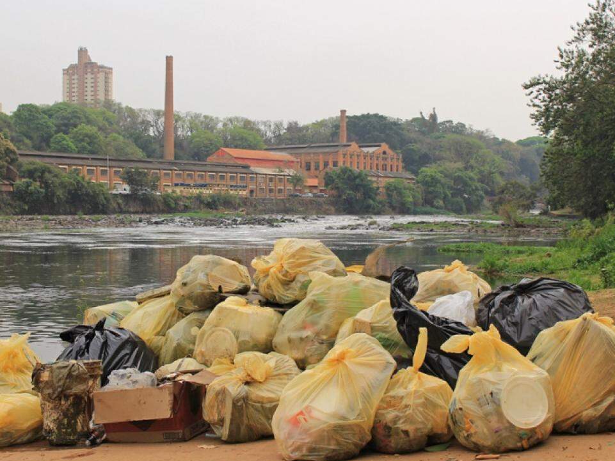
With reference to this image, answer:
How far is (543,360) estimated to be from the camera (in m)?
3.94

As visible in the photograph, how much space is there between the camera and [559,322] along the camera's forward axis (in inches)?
167

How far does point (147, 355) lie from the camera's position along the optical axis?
17.7 feet

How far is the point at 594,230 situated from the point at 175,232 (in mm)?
22541

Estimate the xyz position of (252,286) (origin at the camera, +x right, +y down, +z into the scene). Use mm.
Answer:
(-458, 469, 6205)

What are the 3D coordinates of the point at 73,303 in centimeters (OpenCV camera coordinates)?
(-376, 117, 1198)

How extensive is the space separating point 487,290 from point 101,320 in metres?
3.03

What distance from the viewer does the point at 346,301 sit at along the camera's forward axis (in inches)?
200

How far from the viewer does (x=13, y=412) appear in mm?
4481

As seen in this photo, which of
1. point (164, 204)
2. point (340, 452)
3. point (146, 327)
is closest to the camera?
point (340, 452)

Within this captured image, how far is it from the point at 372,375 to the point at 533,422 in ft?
2.61

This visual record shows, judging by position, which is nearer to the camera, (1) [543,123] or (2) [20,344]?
(2) [20,344]

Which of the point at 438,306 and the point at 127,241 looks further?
the point at 127,241

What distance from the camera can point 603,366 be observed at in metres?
3.72

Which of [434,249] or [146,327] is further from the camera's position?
[434,249]

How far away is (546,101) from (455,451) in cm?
2339

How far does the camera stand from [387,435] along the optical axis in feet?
12.2

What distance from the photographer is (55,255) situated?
22005 mm

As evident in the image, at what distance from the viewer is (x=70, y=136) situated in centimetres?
7863

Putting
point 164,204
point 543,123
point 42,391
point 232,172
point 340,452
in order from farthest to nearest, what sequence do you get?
point 232,172, point 164,204, point 543,123, point 42,391, point 340,452

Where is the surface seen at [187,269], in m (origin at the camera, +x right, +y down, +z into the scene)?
(-0.95, 0.31, 5.89)

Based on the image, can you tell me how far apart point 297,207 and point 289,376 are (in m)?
70.2

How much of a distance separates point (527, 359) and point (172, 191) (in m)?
64.8
